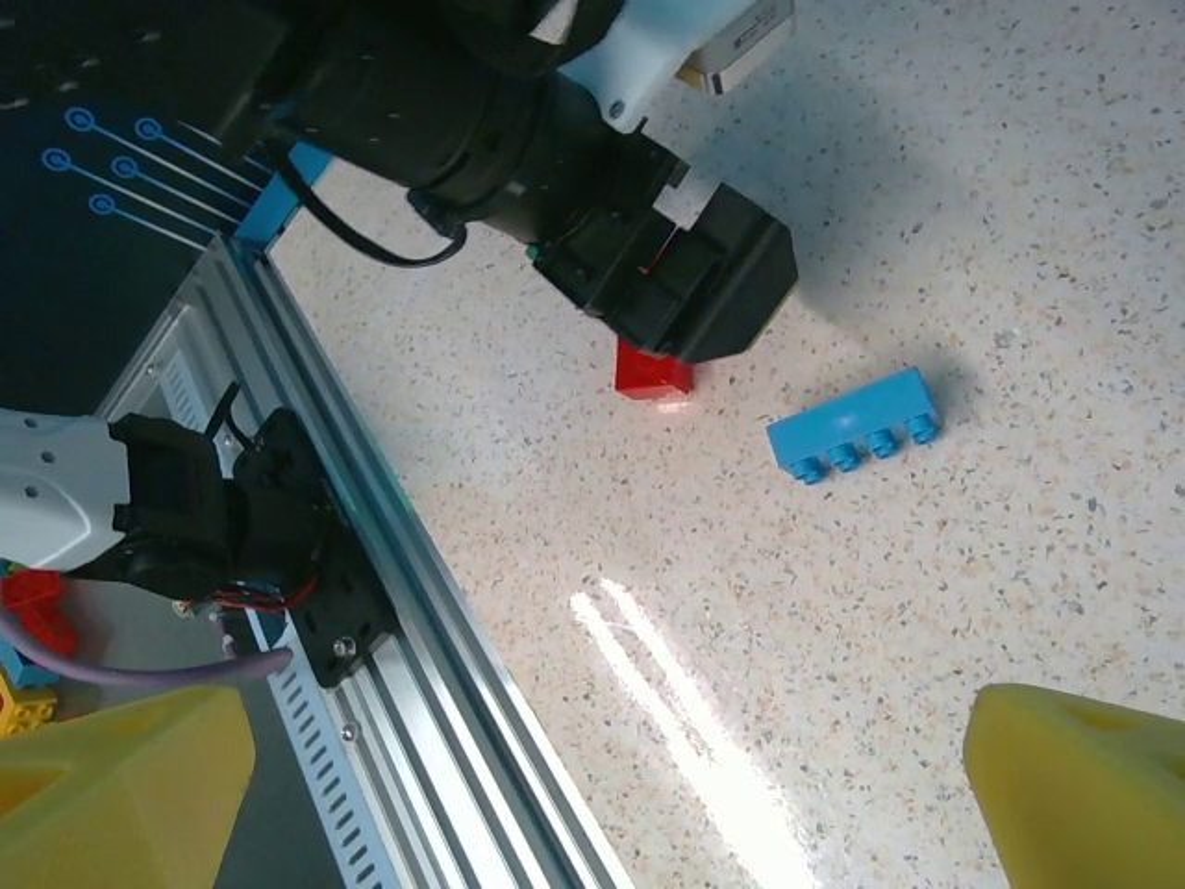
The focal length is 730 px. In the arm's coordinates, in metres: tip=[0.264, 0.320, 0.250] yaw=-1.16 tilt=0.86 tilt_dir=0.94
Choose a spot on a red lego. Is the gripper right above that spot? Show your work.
Red lego: at (648, 378)
Going straight down, the gripper lands at: (899, 663)
Offset right in the image ≈ -0.097 m
Offset up in the image ≈ 0.133 m
Image right, in the arm's axes = (cos(yaw), sin(yaw)) = (cos(-1.16), sin(-1.16)) = (0.399, -0.917)
Image up, in the arm's axes = (-sin(yaw), cos(yaw)) = (0.917, 0.399)
Move = offset right × image right + offset up × image up = -0.097 × (0.399, -0.917) + 0.133 × (0.917, 0.399) = (0.083, 0.142) m
Target = tip + move = (0.264, 0.320) + (0.083, 0.142) = (0.347, 0.462) m
Length of the move = √(0.083² + 0.142²) = 0.164 m
Lined up (within 0.02 m)? 0.164 ≥ 0.02, so no
